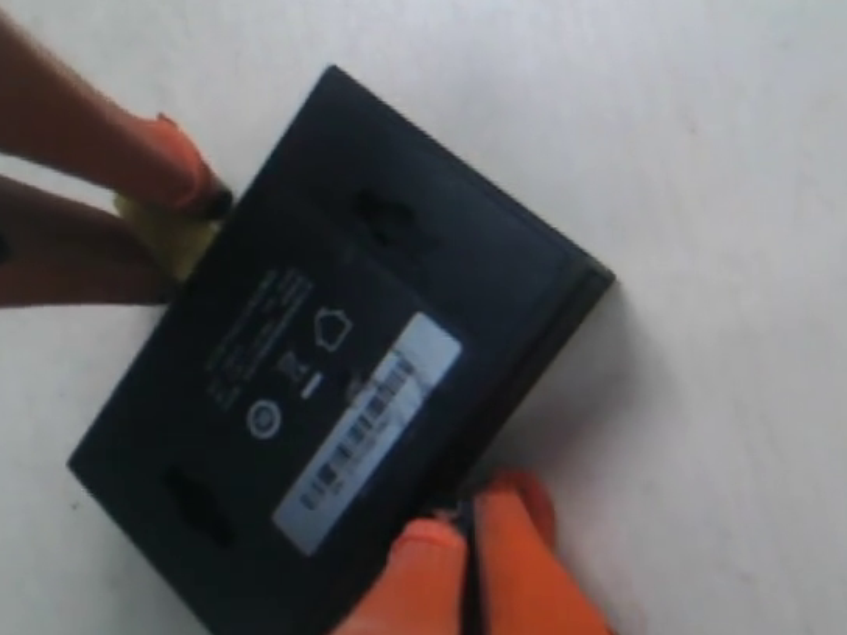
Prompt: What's the actual width across the box? Answer in inches.
Response: 2.1

Prompt: What is the real-world size of the box at its longest? Answer in inches.
Response: 3.1

